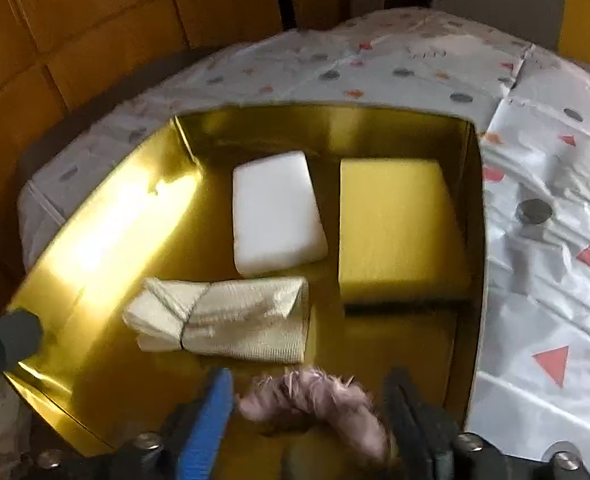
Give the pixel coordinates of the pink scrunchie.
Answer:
(315, 410)

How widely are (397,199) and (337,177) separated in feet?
0.282

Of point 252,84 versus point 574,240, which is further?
point 252,84

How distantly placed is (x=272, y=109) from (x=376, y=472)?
0.915 ft

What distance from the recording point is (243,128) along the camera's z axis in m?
0.318

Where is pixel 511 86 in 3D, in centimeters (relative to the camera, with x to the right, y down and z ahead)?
(28.8, -22.0, 37.8)

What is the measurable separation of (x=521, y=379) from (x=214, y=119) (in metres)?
0.324

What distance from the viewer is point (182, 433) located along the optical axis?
7.6 cm

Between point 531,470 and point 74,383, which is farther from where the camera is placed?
point 74,383

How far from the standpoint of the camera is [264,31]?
3.414ft

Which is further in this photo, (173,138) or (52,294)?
(173,138)

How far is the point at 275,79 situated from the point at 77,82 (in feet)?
1.939

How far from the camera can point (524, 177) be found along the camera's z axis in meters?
0.253

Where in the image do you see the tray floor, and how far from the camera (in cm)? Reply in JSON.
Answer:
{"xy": [111, 237], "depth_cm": 27.7}

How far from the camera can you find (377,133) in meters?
0.268

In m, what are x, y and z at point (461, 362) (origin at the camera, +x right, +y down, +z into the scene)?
(0.075, 0.053, 0.137)

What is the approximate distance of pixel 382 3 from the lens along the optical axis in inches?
45.12

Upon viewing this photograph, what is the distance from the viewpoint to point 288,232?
0.705 feet

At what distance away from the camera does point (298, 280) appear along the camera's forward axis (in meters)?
0.186
